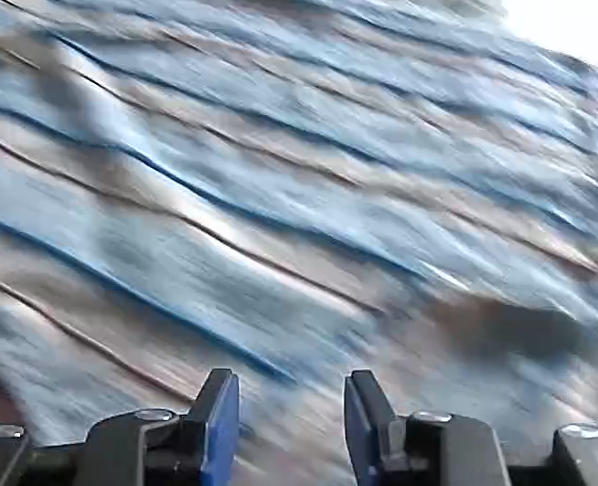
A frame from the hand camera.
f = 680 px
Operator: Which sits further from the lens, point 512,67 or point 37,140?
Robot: It would be point 512,67.
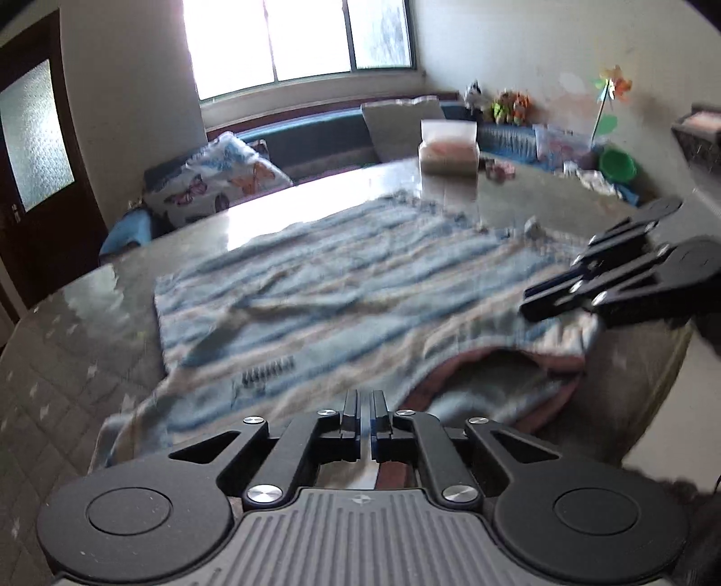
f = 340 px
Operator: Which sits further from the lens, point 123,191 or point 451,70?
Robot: It would be point 451,70.
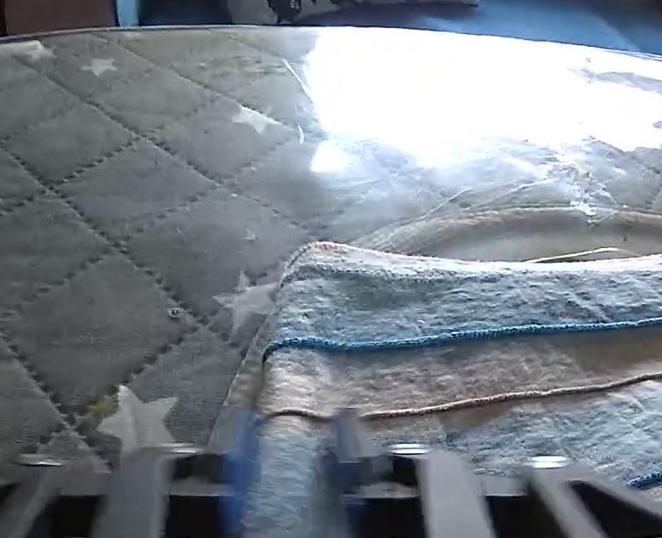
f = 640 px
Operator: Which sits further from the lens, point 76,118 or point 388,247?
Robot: It would be point 76,118.
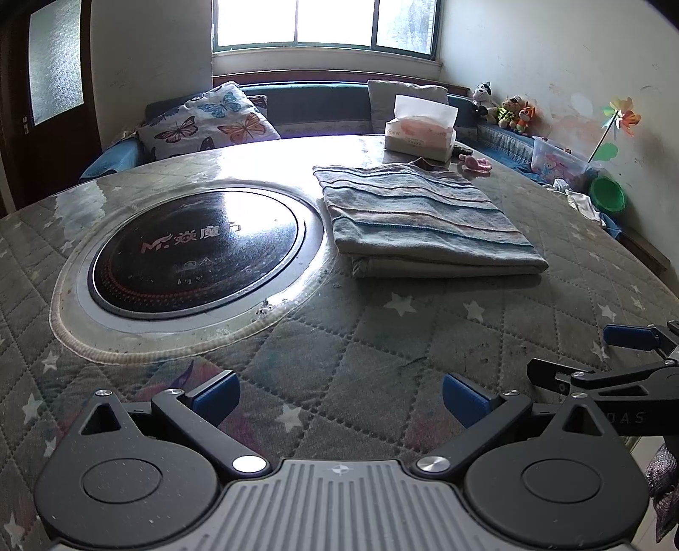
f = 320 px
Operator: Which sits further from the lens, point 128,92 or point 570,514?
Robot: It would be point 128,92.
